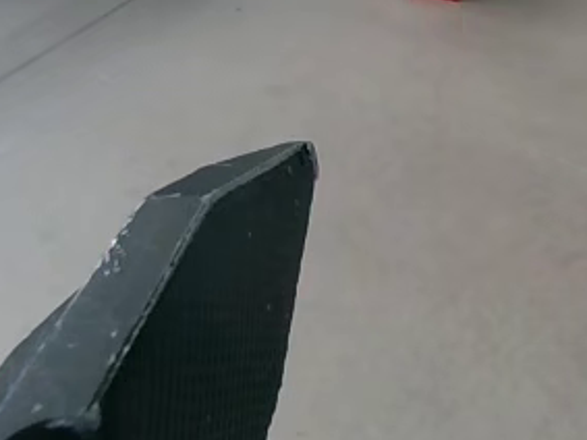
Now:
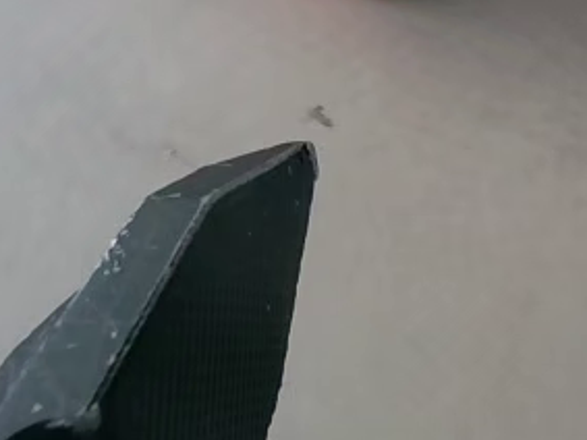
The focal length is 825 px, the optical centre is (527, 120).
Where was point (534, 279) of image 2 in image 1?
out of view
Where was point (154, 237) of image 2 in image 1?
on the gripper
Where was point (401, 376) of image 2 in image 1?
out of view
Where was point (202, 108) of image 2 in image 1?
out of view
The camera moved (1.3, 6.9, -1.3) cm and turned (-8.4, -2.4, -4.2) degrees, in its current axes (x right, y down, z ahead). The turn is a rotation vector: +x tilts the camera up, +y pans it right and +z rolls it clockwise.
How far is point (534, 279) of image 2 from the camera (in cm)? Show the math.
Same point in image 1: out of view, so can't triangulate
Depth ≈ 18.9 cm
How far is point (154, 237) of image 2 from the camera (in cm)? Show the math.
Same point in image 1: it moves with the camera, so can't triangulate
Depth ≈ 7.1 cm
